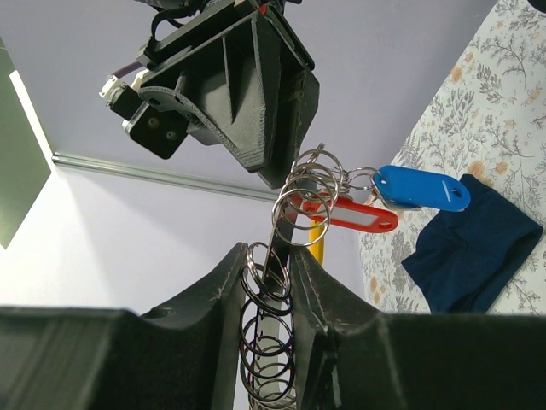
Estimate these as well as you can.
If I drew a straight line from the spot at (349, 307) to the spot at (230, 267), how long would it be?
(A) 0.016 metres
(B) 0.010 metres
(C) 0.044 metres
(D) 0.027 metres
C
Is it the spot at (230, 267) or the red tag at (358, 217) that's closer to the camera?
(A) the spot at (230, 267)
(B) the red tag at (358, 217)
A
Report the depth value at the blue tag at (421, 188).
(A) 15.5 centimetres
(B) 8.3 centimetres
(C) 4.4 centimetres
A
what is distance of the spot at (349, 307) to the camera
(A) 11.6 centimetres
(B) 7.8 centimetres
B
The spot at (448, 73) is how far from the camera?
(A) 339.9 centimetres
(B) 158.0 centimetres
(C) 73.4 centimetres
C
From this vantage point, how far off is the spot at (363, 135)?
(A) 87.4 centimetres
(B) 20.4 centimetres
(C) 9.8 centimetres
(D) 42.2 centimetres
A
